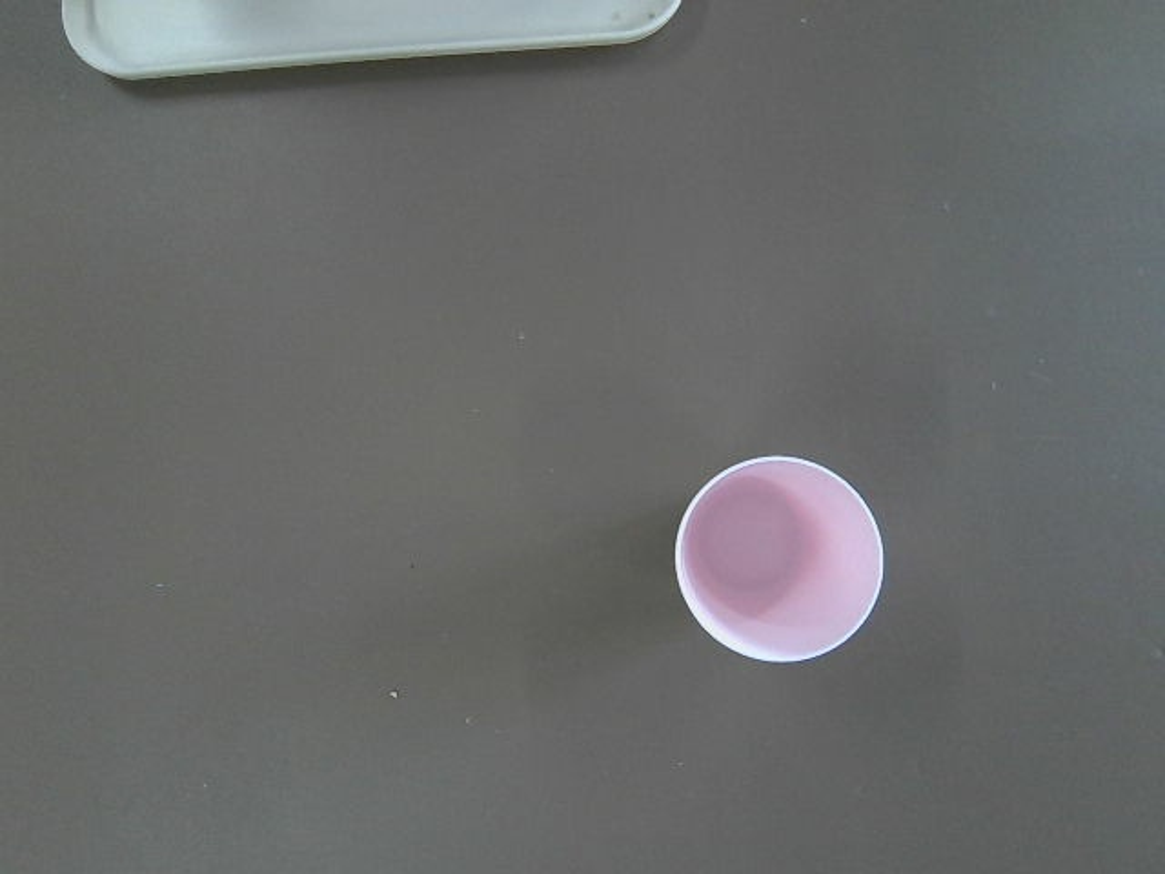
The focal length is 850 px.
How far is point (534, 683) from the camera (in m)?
0.398
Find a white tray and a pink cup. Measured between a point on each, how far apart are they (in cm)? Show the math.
White tray: pixel (364, 28), depth ≈ 40.8 cm
Pink cup: pixel (781, 556), depth ≈ 39.3 cm
Gap in the image plane ≈ 32.1 cm
Depth gap = 40.8 - 39.3 = 1.5 cm
Distance = √(gap in the image plane² + depth gap²) = √(32.1² + 1.5²) = 32.1 cm
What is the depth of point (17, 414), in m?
0.413
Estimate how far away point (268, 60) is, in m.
0.404
